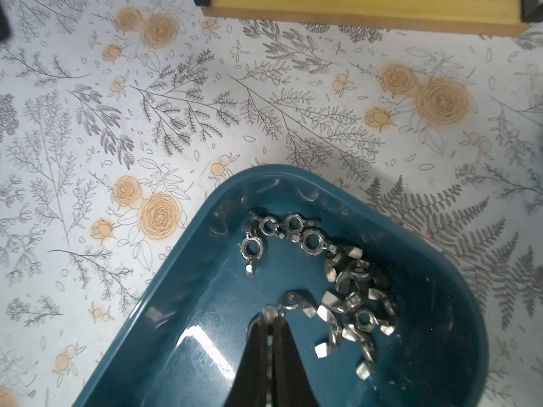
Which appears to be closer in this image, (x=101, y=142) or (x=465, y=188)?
(x=465, y=188)

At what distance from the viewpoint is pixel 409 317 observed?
0.16 m

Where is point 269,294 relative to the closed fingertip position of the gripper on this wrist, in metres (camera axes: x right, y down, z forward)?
(-0.002, 0.017, 0.086)

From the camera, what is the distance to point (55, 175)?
0.723 ft

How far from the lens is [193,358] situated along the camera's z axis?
179mm

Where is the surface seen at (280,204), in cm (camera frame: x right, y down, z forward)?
(0.7, 0.1, 18.6)

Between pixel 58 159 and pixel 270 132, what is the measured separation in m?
0.21

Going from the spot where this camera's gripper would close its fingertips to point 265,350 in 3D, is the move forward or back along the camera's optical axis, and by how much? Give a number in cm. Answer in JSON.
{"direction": "back", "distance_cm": 2.0}

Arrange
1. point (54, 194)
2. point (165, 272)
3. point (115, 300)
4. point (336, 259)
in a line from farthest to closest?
point (54, 194), point (115, 300), point (336, 259), point (165, 272)

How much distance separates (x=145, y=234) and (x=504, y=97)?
0.33 meters

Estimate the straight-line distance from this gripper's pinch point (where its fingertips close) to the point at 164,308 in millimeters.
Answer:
85

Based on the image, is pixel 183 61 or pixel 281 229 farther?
pixel 183 61

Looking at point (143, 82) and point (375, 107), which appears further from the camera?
point (143, 82)

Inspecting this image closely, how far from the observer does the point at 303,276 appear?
0.594 ft

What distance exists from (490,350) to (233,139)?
250mm

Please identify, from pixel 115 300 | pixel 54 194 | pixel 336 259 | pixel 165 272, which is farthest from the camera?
pixel 54 194

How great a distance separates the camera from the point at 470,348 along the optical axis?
0.373 feet

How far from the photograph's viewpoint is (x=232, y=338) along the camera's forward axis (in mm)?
179

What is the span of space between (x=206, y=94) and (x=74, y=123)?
0.14m

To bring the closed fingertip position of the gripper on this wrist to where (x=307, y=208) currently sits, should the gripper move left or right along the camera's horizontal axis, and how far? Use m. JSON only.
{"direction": "right", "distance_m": 0.029}

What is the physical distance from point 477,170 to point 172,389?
0.29m

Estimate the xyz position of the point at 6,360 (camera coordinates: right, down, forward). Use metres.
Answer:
(-0.229, 0.127, 0.195)

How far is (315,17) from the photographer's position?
21.7 cm

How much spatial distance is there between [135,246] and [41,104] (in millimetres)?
180

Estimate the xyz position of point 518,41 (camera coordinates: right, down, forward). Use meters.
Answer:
(0.215, -0.131, 0.200)

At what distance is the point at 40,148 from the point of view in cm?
22.7

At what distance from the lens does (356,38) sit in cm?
21.5
